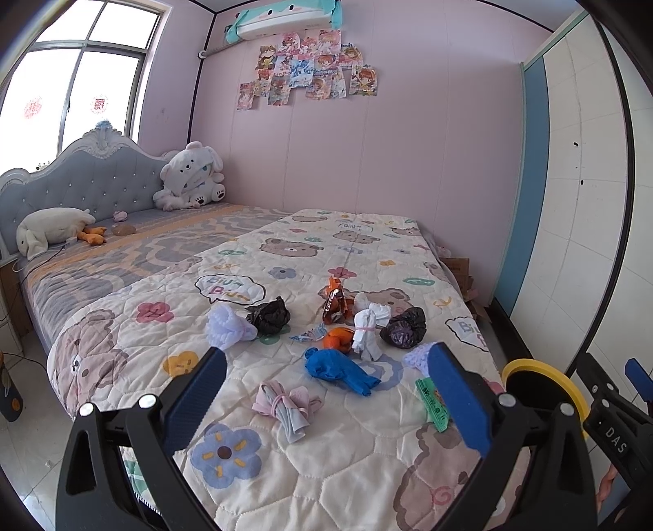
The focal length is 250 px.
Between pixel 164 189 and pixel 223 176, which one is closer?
pixel 164 189

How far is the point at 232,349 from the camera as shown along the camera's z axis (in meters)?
0.370

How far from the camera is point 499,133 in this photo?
127.3 centimetres

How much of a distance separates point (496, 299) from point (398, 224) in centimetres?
98.4

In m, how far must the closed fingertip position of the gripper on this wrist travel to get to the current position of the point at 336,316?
0.348

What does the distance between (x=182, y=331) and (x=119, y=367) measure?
14.1 cm

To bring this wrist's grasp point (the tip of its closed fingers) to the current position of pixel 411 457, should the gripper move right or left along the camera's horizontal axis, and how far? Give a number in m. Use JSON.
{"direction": "right", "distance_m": 0.091}

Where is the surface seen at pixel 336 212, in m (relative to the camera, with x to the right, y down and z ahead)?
(0.074, -0.491, 1.848)

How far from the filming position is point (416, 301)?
59.8cm

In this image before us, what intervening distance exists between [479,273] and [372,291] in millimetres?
1498

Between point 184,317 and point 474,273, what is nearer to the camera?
point 184,317

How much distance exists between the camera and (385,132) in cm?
155.7

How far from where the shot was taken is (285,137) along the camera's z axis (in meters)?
1.782

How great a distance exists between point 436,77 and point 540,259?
1.443 meters

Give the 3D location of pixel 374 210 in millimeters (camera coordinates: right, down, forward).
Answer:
(357, -502, 1795)

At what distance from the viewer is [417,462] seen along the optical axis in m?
0.200

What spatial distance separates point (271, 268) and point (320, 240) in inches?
17.45

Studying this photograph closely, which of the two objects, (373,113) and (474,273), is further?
(474,273)

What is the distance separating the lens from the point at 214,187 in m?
1.972

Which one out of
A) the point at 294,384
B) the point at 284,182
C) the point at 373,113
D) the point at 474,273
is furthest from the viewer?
the point at 284,182

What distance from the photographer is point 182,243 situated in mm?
948

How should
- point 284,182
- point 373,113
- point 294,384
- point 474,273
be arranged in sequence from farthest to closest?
1. point 284,182
2. point 474,273
3. point 373,113
4. point 294,384

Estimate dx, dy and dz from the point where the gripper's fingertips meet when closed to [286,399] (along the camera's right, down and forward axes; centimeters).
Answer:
(-4.3, 9.7, 11.7)

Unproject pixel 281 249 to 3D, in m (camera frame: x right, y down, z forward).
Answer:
(-0.164, -0.102, 0.903)

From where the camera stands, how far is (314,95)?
5.196ft

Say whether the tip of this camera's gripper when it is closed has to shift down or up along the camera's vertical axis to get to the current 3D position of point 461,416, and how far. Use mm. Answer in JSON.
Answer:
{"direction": "down", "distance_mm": 17}

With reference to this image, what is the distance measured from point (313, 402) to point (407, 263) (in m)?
0.706
